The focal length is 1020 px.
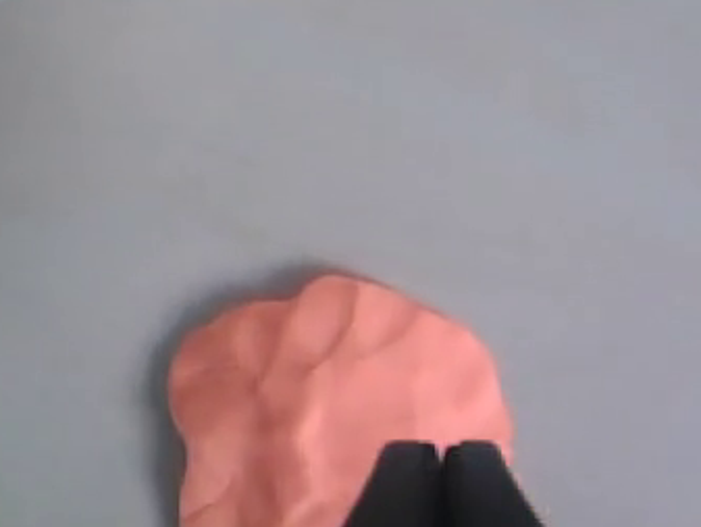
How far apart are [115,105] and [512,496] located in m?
0.12

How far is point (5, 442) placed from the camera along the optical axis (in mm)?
196

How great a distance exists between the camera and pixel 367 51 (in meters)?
0.20

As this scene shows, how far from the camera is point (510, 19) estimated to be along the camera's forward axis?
0.20 m

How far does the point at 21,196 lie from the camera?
0.20 metres

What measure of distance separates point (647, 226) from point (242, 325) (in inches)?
3.19

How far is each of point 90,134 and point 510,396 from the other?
9.4 cm

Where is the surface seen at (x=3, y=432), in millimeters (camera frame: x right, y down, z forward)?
(-63, 31, 196)

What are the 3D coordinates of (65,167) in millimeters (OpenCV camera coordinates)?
(-53, -18, 196)

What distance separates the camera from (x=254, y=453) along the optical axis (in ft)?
0.62

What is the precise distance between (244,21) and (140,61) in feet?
0.07

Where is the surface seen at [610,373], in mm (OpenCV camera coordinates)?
(51, 22, 199)

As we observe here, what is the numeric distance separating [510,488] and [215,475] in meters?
0.10

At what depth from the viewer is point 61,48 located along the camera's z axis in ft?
0.64

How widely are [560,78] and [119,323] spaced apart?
0.317 ft

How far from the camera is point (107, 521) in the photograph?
196 mm

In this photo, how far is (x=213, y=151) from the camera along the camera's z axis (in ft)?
0.65

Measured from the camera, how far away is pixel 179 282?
19.6 cm
